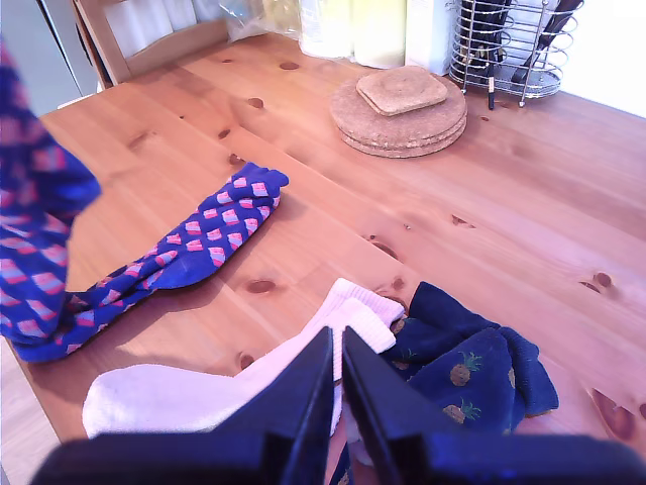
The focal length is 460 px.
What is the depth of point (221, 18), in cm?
87.9
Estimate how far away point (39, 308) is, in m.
0.355
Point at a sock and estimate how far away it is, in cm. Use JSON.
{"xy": [137, 398], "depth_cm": 28.0}
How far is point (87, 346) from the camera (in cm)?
41.3
